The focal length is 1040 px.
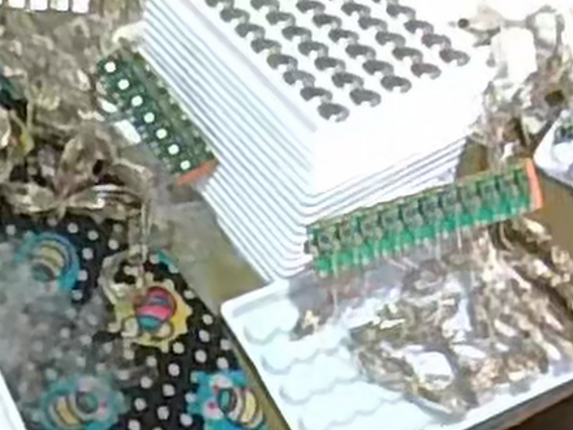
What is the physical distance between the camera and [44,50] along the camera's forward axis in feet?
1.610

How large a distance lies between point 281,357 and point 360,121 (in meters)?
0.104

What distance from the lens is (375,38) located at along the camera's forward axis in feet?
1.445

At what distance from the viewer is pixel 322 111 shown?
409mm

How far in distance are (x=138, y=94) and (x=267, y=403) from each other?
139 millimetres

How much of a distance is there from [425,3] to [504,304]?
182 millimetres

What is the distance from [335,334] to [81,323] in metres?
0.108

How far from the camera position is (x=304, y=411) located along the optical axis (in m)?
0.420

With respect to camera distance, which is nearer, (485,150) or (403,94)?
(403,94)

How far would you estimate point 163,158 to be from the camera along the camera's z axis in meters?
0.460

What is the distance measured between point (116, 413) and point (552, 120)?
268 mm

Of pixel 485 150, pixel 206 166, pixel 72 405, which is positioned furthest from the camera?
pixel 485 150

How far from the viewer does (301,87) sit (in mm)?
417

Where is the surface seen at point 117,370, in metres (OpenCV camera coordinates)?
(-0.069, 0.064, 0.423)

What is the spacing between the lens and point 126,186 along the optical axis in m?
0.468

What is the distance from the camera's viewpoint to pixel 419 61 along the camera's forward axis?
0.432m

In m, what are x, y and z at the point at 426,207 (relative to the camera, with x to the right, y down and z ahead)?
(0.057, -0.003, 0.423)

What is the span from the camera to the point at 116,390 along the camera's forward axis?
417 millimetres

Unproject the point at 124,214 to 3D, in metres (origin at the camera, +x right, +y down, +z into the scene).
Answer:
(-0.073, 0.000, 0.468)

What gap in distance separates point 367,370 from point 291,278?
5.3cm

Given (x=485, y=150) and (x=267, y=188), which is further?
(x=485, y=150)

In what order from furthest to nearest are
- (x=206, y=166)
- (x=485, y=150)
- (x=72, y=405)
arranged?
(x=485, y=150)
(x=206, y=166)
(x=72, y=405)

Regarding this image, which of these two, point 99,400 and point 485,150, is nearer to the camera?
point 99,400
